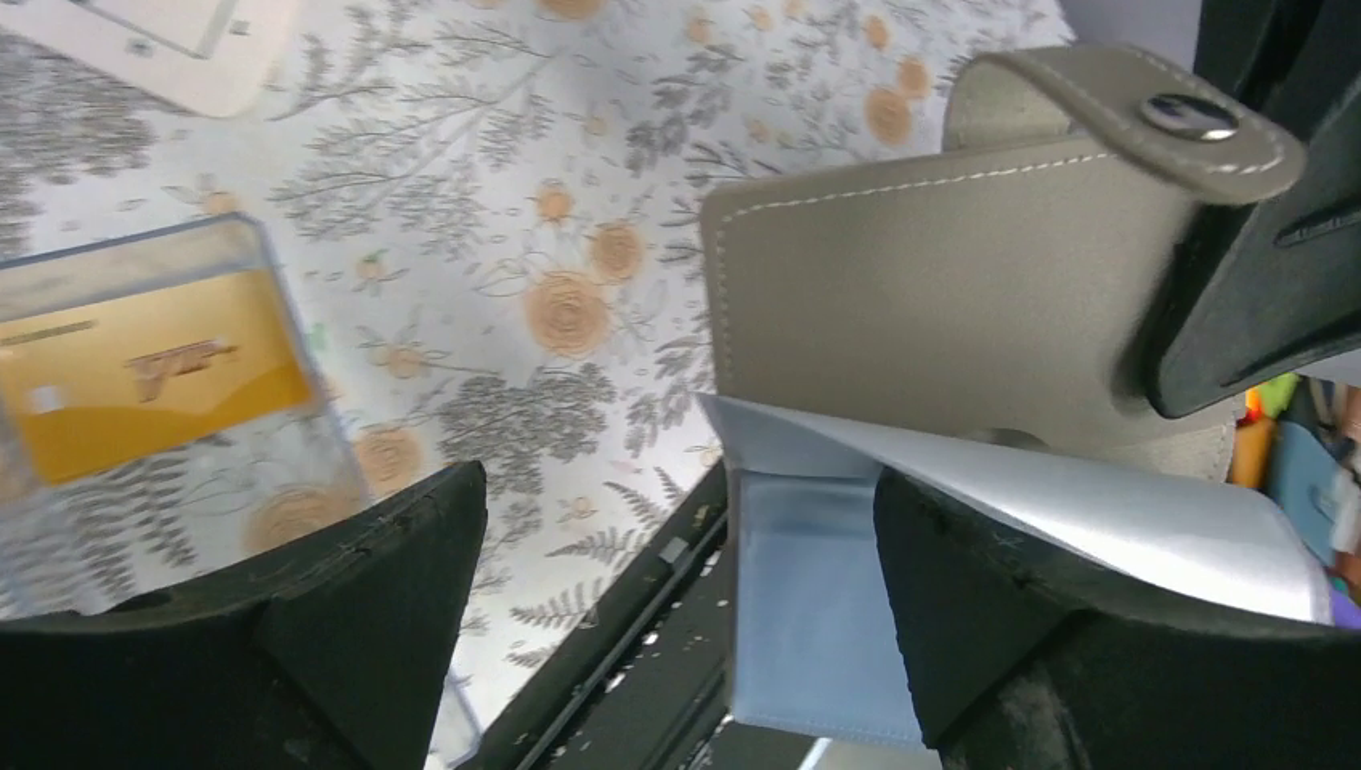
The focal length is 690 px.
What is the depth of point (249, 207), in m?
0.27
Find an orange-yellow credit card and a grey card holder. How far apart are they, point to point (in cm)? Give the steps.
Orange-yellow credit card: pixel (143, 369), depth ≈ 24.3 cm
Grey card holder: pixel (938, 284), depth ≈ 11.5 cm
Gap across the image ≈ 23.5 cm
Depth gap = 24.3 - 11.5 = 12.8 cm
Straight-line distance = √(gap across the image² + depth gap²) = √(23.5² + 12.8²) = 26.8 cm
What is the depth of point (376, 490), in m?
0.29
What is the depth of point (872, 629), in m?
0.15
